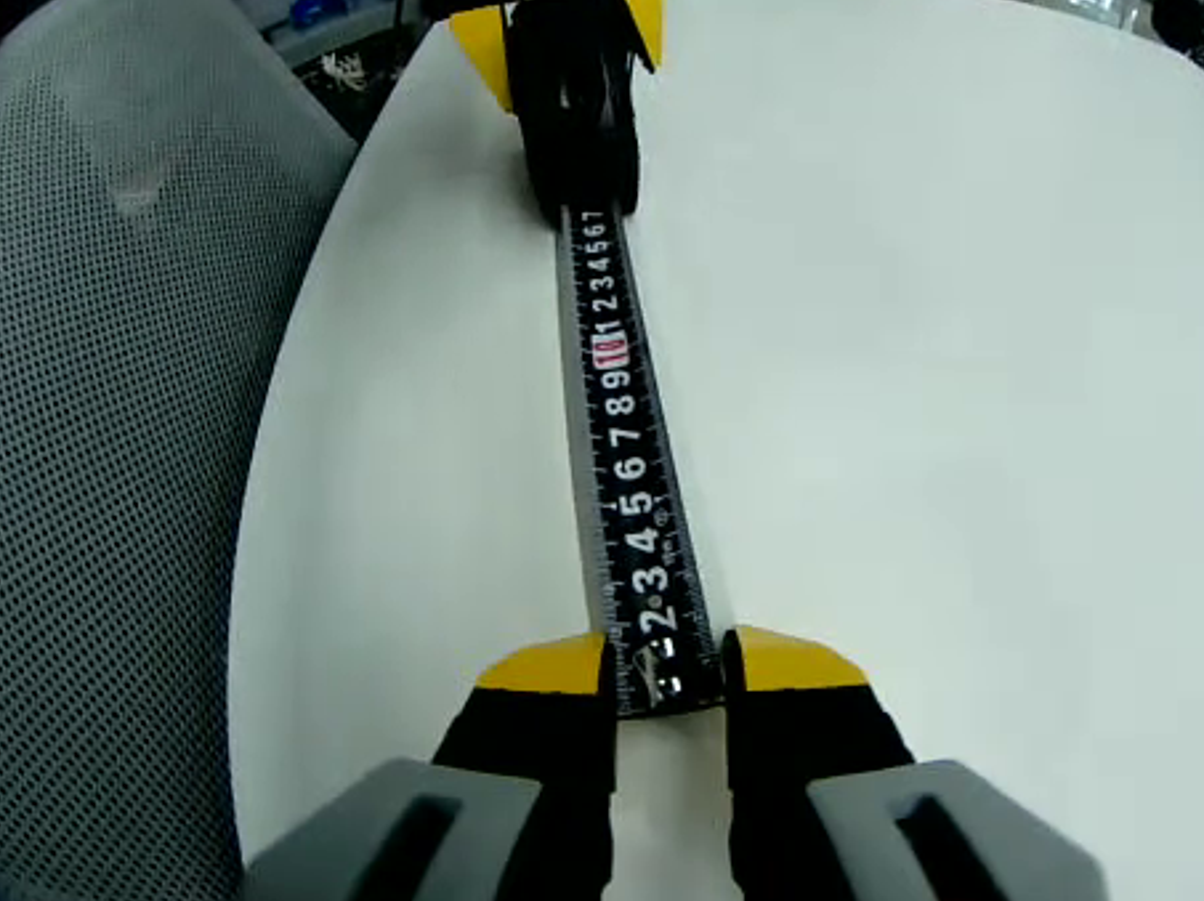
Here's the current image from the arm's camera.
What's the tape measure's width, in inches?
1.0

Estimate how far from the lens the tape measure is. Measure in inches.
5.0

